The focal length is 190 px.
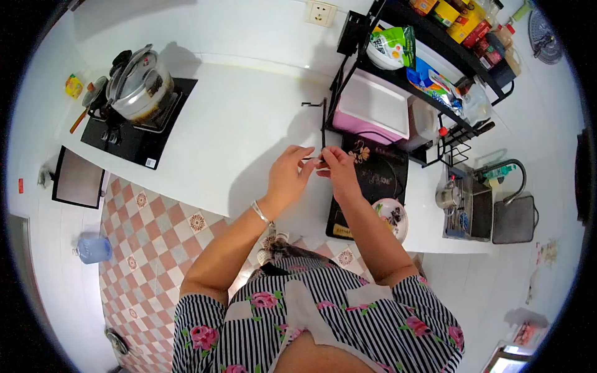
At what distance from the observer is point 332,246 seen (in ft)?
4.609

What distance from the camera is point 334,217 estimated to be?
1.838ft

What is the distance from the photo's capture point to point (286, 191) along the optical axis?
35.1 cm

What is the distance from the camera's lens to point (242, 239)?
12.32 inches

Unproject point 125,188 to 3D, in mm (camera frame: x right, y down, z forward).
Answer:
(-1630, 117, 1232)

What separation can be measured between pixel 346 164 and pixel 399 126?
37.3 cm

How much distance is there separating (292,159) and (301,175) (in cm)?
3.5

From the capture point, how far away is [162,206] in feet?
4.183

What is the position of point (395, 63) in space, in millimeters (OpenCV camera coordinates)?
(251, -294, 388)

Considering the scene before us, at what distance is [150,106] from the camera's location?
1.524 ft

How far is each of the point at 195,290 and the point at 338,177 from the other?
342mm

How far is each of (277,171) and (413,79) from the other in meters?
0.479

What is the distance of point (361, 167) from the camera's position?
0.611 meters

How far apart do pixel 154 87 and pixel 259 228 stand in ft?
1.793

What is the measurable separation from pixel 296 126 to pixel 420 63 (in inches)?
19.52

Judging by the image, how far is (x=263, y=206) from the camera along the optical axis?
0.342m

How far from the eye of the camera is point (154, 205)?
1262 mm

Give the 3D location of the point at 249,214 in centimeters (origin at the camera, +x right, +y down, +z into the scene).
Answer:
(-8.8, 6.8, 33.1)
